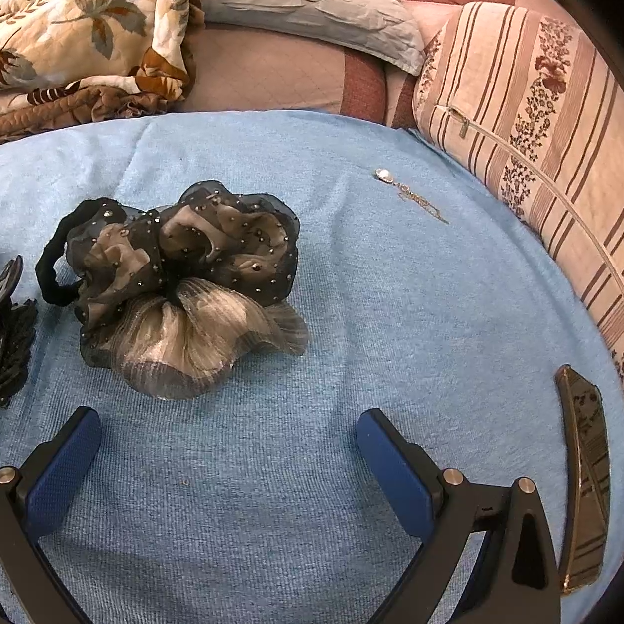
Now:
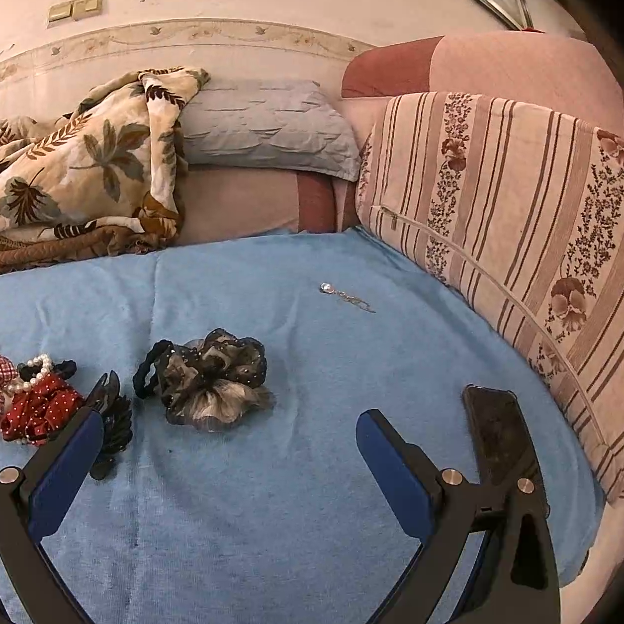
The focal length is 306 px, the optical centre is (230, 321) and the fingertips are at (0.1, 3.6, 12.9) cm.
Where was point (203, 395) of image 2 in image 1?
[153, 312]
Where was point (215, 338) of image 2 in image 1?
[200, 200]
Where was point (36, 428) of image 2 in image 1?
out of view
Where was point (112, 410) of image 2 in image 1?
[1, 327]
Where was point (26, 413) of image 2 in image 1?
out of view
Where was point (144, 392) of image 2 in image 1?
[60, 293]
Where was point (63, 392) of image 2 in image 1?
out of view
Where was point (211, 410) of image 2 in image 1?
[165, 350]
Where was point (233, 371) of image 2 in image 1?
[228, 264]
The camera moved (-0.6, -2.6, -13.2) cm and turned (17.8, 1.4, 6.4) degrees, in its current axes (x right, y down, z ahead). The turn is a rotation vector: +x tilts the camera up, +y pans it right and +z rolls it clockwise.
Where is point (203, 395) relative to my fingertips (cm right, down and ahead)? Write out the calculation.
In image 1: (153, 312)
Lens distortion: small
With the camera's turn undone = (153, 312) rotated by (-17.8, -1.4, -6.4) degrees = (146, 419)
Parallax in x = 146 − 203 = -57 px
Pixels from centre = 146 − 230 = -84 px
Depth = (focal length × move right − pixels from centre × move ahead) / parallax = (306 × (-0.6) − (-84) × (-13.2)) / (-57) = (-183.6 − 1108.8) / (-57) = -1292.4 / (-57) = 22.7 cm
Right of the camera = (x − centre x) × depth / focal length = (203 − 230) × 22.7 / 306 = -2.0 cm
Down from the camera = (y − centre y) × depth / focal length = (395 − 321) × 22.7 / 306 = 5.5 cm
Offset = (right, down, depth) − fingertips = (-2.0, 5.5, 22.7) − (0.1, 3.6, 12.9) = (-2.1, 1.9, 9.8) cm
Between the fingers? no
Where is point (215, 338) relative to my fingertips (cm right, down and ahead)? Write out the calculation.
In image 1: (200, 200)
Lens distortion: too large to triangulate
Estimated depth ≈ 26.4 cm
Right of the camera = (x − centre x) × depth / focal length = (215 − 230) × 26.4 / 306 = -1.3 cm
Down from the camera = (y − centre y) × depth / focal length = (338 − 321) × 26.4 / 306 = 1.5 cm
Offset = (right, down, depth) − fingertips = (-1.3, 1.5, 26.4) − (0.1, 3.6, 12.9) = (-1.4, -2.1, 13.5) cm
Between the fingers? no
